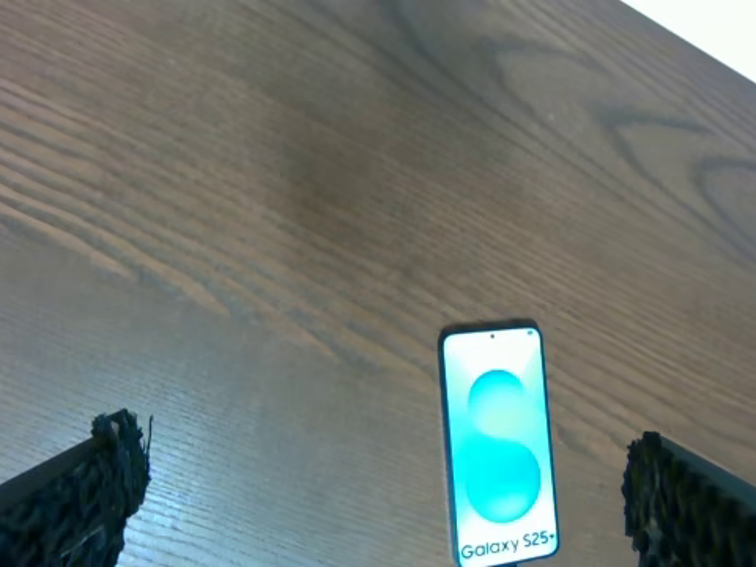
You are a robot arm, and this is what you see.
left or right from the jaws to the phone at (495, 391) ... right
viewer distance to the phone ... 0.349m
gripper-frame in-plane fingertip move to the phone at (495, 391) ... 0.076m to the right / 0.147m down
